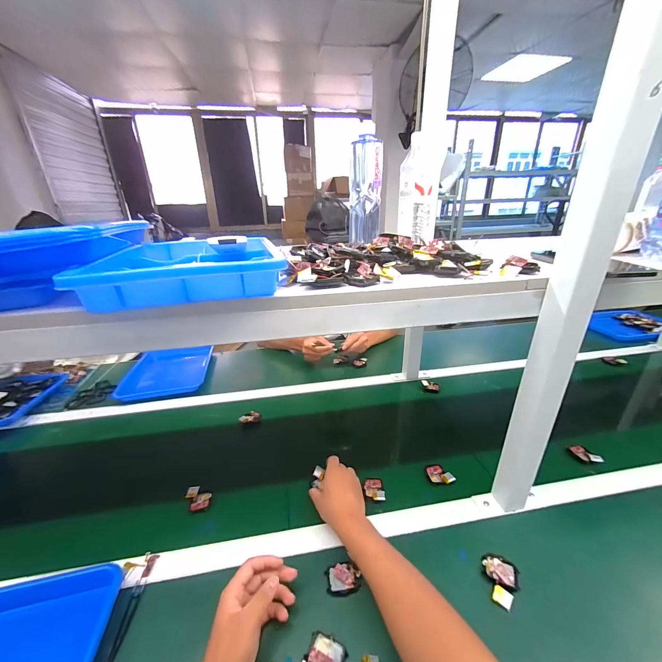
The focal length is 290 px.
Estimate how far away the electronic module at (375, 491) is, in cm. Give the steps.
Edges: (374, 478), (374, 502)
Actual span ≈ 4.6 cm
Apparent span = 502 − 478 = 24 px
Depth = focal length × actual span ÷ apparent span = 290 × 4.6 ÷ 24 = 55.6 cm
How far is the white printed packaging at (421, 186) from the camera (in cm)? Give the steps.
Edges: (427, 132), (411, 238)
Actual span ≈ 22.9 cm
Apparent span = √((427 − 411)² + (238 − 132)²) = 107 px
Depth = focal length × actual span ÷ apparent span = 290 × 22.9 ÷ 107 = 62.1 cm
